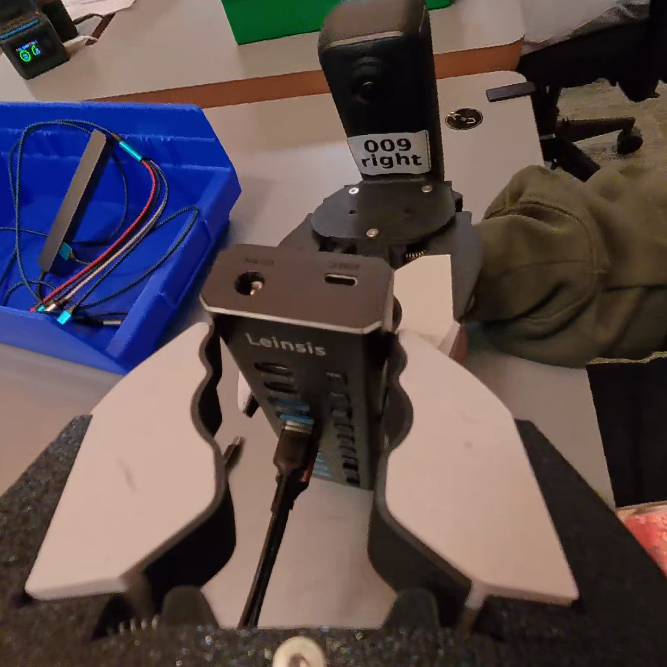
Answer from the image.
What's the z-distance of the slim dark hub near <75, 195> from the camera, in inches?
It's roughly 15.5 inches from the lens.

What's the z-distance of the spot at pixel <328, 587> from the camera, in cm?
Its depth is about 24.3 centimeters.

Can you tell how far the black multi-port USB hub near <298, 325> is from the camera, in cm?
About 11.2 centimeters from the camera.

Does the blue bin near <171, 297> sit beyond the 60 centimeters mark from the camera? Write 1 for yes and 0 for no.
0

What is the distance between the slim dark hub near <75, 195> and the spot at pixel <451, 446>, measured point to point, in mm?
Around 429 millimeters.

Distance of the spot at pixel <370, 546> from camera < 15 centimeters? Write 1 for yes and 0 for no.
1

